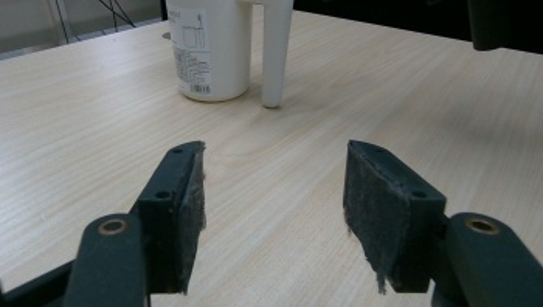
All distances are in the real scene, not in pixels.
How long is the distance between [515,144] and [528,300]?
10.74 inches

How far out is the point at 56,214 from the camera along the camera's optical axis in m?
0.184

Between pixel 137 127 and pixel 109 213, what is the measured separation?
0.313 ft

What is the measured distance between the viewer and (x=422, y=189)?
76 millimetres

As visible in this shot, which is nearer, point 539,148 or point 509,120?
point 539,148

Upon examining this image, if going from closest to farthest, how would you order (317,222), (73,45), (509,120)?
(317,222) < (509,120) < (73,45)

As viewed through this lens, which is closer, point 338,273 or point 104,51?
point 338,273

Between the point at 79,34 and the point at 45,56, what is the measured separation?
1.324 m

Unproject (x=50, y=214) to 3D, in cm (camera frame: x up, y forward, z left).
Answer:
(-3.5, 18.4, 12.6)

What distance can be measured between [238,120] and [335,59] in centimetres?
19.1

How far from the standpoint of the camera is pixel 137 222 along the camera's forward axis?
68 millimetres

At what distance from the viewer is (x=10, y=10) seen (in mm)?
1255

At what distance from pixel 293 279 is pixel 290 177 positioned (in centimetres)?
7.6

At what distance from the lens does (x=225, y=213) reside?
19.5cm

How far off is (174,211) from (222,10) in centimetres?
22.4

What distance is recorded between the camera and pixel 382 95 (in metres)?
0.338

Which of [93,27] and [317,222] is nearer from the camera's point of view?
[317,222]

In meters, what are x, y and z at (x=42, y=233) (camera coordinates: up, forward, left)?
(-0.043, 0.173, 0.123)

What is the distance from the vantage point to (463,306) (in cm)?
6.7

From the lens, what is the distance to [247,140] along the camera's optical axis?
10.21 inches

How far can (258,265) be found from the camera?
0.168 metres

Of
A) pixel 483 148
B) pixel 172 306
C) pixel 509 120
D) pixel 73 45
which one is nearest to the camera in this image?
pixel 172 306

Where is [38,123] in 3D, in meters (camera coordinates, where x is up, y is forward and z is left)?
(0.025, 0.262, 0.192)
